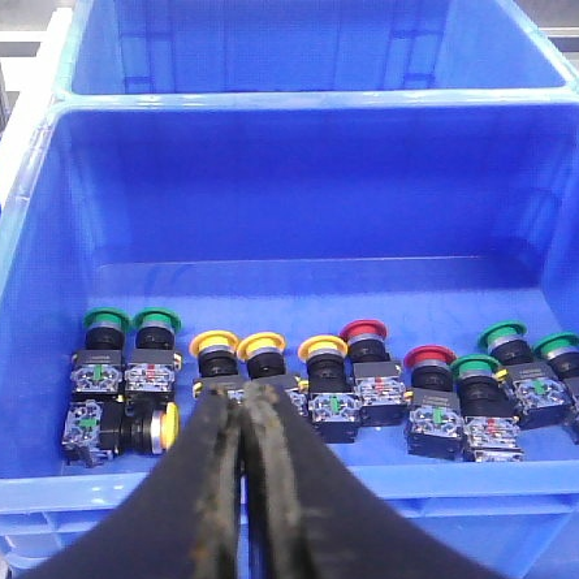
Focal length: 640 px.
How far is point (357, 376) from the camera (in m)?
0.469
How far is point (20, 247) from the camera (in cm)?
37.3
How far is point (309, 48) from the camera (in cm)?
78.1
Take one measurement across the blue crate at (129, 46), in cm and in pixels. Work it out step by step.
Actual size ≈ 42.5 cm
Opposite edges: (65, 48), (549, 42)
Apparent size = √((549 − 65)² + (48 − 42)²) = 484 px
